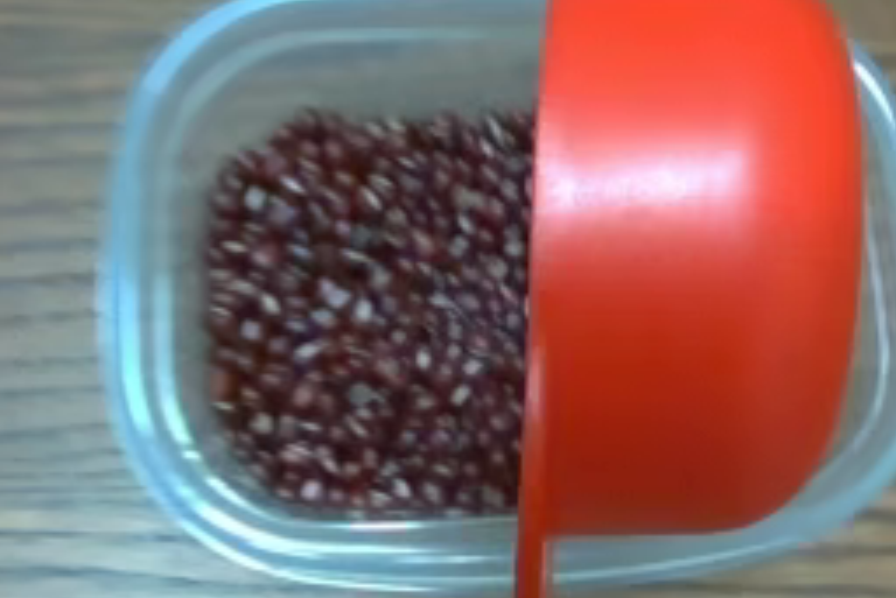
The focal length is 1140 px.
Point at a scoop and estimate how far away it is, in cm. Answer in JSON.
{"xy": [694, 239], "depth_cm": 9.3}
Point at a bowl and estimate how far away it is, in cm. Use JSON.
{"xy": [414, 40], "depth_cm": 23.1}
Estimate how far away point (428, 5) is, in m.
0.23
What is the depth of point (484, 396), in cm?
25.3
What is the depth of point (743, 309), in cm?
9.4
